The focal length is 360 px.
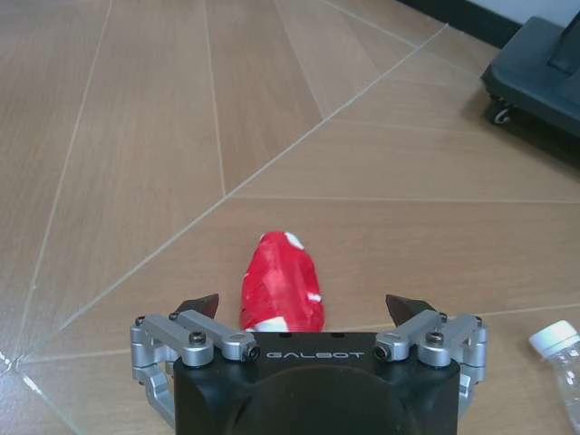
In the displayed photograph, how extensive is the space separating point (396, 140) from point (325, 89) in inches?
5.20

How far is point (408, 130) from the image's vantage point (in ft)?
1.639

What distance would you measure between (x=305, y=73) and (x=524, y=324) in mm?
428

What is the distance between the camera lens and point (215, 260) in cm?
29.3

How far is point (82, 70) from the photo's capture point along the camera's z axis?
1.377 ft

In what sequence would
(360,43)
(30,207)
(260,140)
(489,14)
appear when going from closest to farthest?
(30,207), (260,140), (360,43), (489,14)

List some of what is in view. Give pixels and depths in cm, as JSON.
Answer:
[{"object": "bottle", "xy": [557, 348], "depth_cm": 28.1}]

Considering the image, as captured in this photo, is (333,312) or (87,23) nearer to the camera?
(333,312)

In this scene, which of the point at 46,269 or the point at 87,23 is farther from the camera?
the point at 87,23

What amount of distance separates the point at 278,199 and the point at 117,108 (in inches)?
8.23

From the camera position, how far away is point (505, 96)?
0.498 meters

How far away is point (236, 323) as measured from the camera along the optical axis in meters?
0.263

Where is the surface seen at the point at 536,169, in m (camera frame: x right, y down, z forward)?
(0.363, -0.073, 0.506)

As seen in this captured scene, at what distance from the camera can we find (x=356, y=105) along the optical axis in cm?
51.1

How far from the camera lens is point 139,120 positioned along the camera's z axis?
0.384 meters

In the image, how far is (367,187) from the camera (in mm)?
398

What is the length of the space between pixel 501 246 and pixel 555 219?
0.385 ft

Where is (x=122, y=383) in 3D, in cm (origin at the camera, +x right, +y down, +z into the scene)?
(-10.2, 10.3, 22.2)
